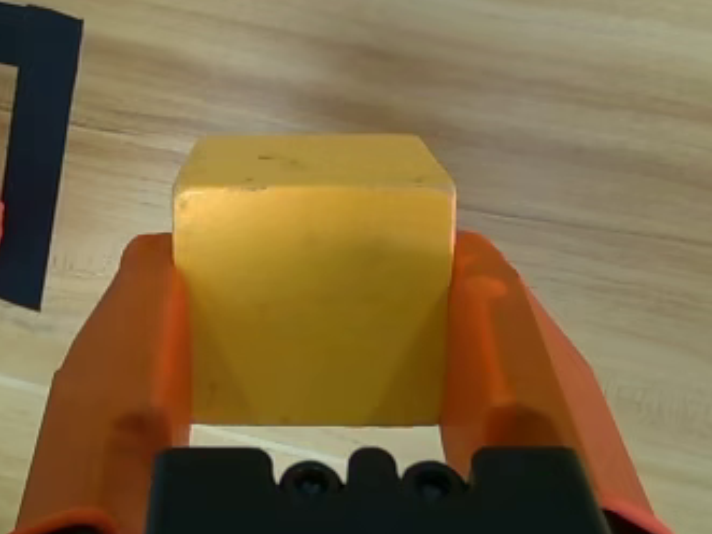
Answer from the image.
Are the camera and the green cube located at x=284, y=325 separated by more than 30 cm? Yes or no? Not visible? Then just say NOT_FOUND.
NOT_FOUND

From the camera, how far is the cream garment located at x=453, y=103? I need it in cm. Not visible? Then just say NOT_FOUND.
NOT_FOUND

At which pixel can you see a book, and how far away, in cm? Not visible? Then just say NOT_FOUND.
NOT_FOUND

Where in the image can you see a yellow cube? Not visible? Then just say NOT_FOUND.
x=317, y=268

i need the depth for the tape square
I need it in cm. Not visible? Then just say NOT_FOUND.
27

